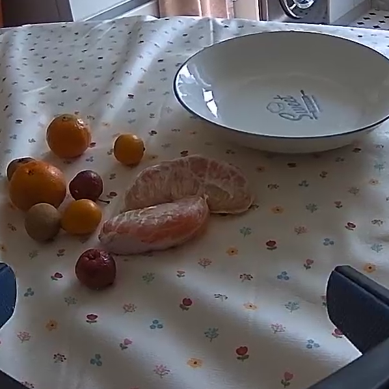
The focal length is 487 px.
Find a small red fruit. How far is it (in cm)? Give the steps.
Location: (95, 267)
Opposite edges: (74, 269), (116, 269)
Span in the image = 116 - 74 = 42 px
Physical span ≈ 2.6 cm
Distance = focal length · physical span / span in the image = 487 · 2.6 / 42 = 30.1 cm
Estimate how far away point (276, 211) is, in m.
0.328
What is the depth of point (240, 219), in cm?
32.8
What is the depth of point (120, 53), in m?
0.598
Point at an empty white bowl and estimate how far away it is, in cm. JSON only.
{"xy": [291, 99], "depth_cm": 44.4}
